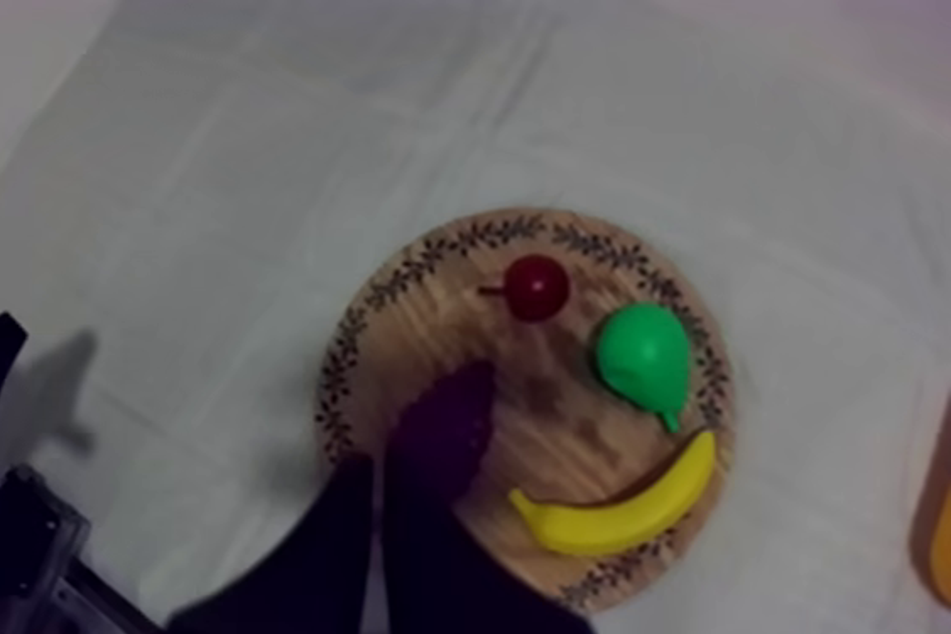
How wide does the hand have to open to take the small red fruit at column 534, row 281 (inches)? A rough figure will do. 2 inches
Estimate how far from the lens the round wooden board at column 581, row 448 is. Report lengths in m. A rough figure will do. 0.44 metres
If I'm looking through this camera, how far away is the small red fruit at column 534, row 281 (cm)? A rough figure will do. 44 centimetres
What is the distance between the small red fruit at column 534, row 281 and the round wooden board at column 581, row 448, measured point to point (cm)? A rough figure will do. 12 centimetres
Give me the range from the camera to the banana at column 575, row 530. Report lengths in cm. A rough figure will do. 40 centimetres
